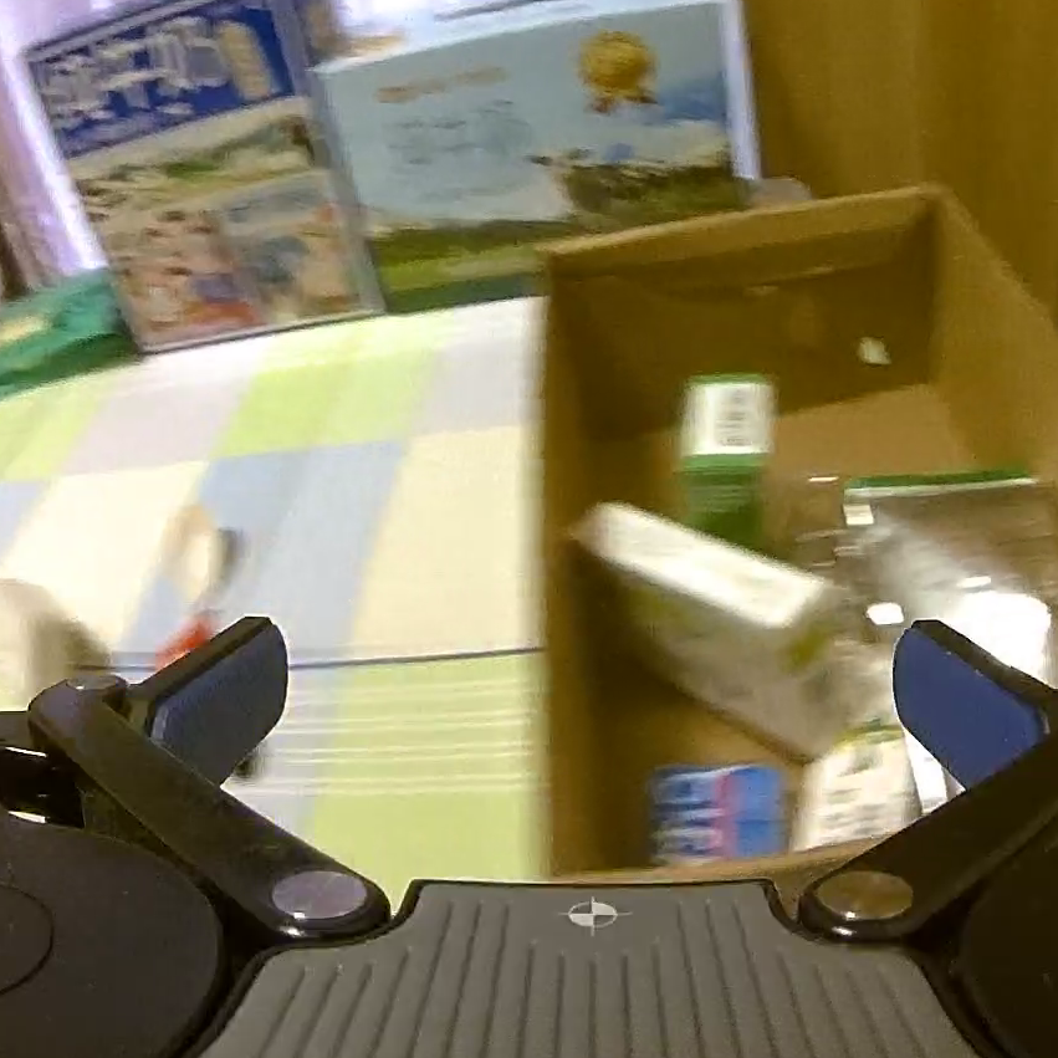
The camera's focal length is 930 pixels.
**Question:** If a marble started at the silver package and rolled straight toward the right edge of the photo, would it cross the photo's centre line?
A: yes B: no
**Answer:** B

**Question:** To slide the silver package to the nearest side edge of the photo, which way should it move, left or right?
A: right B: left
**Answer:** A

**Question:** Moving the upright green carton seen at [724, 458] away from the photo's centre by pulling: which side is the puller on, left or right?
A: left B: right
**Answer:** B

